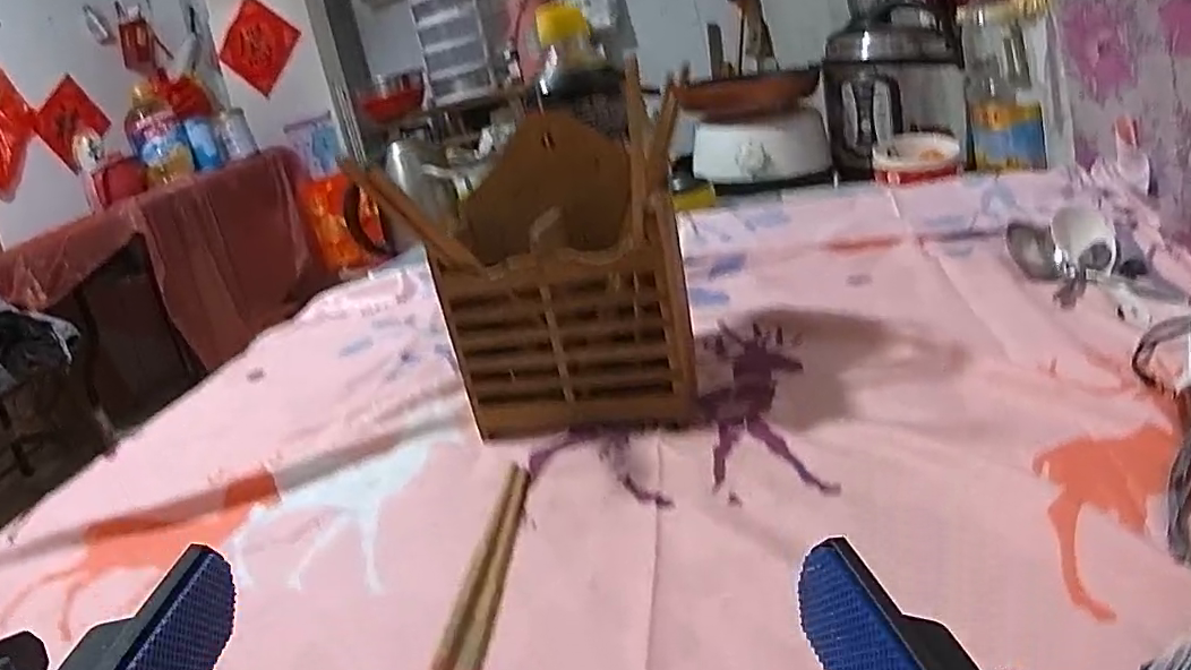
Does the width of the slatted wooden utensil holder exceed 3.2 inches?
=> yes
